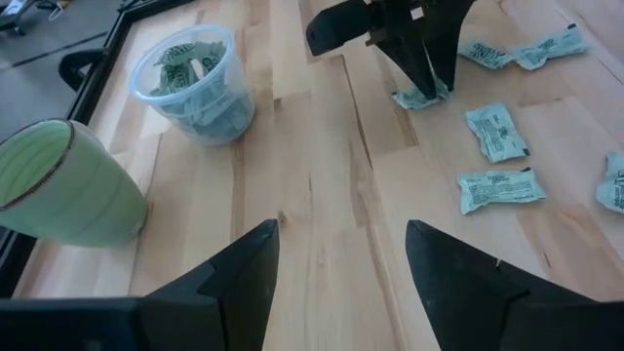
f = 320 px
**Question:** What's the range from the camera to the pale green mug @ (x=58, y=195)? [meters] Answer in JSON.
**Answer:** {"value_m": 0.222}

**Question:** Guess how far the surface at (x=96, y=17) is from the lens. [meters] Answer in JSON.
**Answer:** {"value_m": 2.925}

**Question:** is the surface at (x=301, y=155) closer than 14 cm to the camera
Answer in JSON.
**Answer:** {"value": false}

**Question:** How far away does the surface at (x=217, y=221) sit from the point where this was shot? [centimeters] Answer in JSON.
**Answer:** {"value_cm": 28.4}

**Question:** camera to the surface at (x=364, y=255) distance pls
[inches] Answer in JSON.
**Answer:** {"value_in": 9.1}

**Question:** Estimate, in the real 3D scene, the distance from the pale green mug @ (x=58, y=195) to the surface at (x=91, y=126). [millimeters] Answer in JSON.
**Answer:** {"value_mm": 253}

